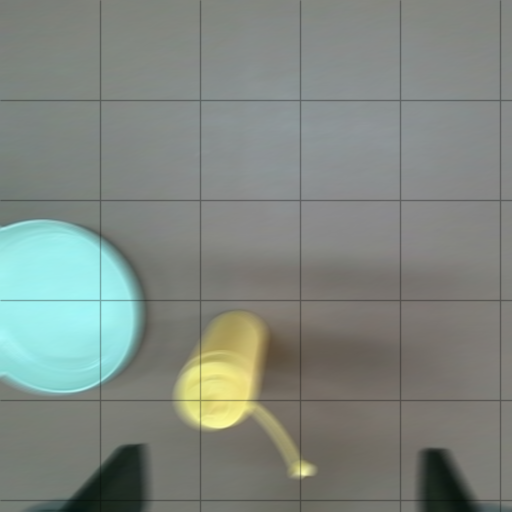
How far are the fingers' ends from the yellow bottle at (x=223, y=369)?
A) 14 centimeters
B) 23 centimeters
B
